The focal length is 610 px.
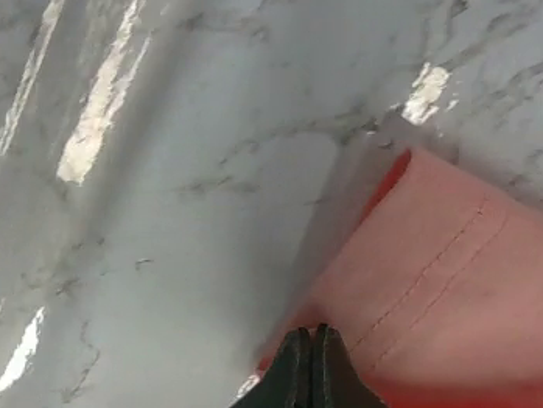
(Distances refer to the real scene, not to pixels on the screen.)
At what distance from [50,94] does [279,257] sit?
59mm

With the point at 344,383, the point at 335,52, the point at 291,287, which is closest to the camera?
the point at 344,383

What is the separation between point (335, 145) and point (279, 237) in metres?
0.025

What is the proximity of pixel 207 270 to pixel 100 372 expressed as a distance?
0.043 meters

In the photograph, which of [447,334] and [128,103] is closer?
[128,103]

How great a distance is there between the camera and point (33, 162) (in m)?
0.133

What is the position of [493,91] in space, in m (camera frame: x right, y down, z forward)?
(0.046, -0.023, 0.126)

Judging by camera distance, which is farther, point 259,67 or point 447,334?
point 447,334

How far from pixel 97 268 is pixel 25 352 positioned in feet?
0.108

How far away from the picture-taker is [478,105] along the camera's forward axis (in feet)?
0.417

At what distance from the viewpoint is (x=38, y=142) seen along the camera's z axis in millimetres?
131

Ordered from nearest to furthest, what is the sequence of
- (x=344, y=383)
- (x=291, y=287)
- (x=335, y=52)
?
(x=344, y=383), (x=335, y=52), (x=291, y=287)

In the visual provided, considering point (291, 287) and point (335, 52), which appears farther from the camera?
point (291, 287)

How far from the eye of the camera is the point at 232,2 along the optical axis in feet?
0.391

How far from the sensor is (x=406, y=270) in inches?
5.64

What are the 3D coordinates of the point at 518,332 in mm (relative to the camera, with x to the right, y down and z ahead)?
(63, 32, 148)

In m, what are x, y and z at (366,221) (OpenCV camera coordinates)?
(0.022, 0.004, 0.139)

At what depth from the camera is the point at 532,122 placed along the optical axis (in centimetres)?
12.8

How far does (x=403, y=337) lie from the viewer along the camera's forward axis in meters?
0.150

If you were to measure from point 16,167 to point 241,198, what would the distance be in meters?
0.048

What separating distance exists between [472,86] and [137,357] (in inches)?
4.07

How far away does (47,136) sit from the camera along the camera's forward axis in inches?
5.15

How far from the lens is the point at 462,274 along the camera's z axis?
14.3 centimetres
